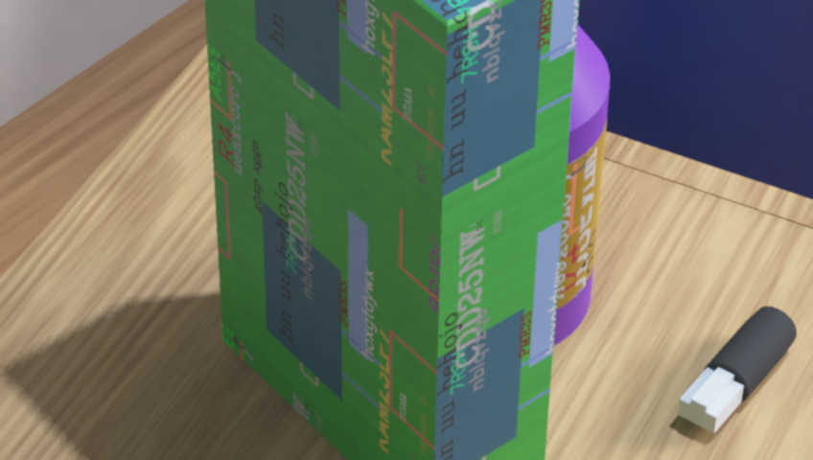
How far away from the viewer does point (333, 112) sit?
2.033 feet

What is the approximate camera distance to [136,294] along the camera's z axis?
747 millimetres

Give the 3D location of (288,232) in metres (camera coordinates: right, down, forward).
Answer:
(-0.031, 0.001, 0.668)

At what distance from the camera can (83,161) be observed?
4.176ft

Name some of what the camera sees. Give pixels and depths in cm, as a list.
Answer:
- plug [738, 368]: 71.0 cm

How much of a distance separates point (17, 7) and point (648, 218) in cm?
56.1

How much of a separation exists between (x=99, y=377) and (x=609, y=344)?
0.475ft

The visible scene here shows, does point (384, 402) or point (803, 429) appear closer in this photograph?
point (384, 402)

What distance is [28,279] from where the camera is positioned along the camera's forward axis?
75.1 centimetres

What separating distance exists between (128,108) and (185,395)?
59.8cm

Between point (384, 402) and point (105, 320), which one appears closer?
point (384, 402)

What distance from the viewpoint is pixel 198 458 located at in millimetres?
702

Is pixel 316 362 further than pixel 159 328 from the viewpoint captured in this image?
No

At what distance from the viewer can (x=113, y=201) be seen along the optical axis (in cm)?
77.6

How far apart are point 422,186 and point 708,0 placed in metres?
0.558

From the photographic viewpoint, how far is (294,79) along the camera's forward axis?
0.628 m

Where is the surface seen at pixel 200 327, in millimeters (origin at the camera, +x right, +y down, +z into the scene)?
(-59, 28, 738)

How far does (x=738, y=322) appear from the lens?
742mm
